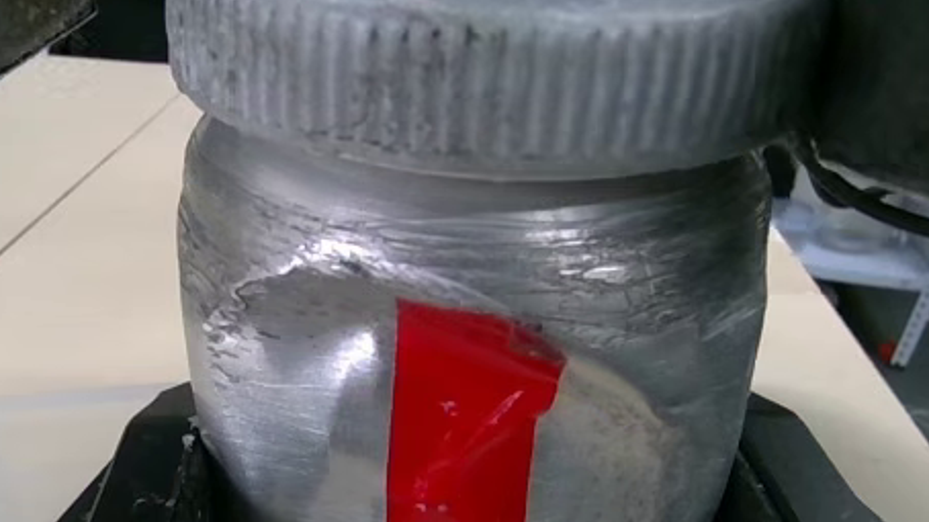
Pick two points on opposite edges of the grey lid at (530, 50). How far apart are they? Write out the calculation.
Real span ≈ 4.7 cm
Opposite edges: (168, 39), (811, 59)
Apparent span = √((811 - 168)² + (59 - 39)²) = 643 px
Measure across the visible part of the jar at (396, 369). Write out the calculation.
Real span ≈ 4.6 cm
Opposite edges: (191, 369), (749, 369)
Apparent span = 749 - 191 = 558 px
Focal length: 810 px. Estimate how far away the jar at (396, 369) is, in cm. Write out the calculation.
Distance = focal length × real span / apparent span = 810 × 4.6 / 558 = 6.7 cm
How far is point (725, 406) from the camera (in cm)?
6.4
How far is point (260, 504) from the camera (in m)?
0.07
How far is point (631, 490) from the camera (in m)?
0.06
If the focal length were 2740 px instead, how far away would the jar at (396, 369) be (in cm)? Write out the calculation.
Distance = focal length × real span / apparent span = 2740 × 4.6 / 558 = 22.6 cm
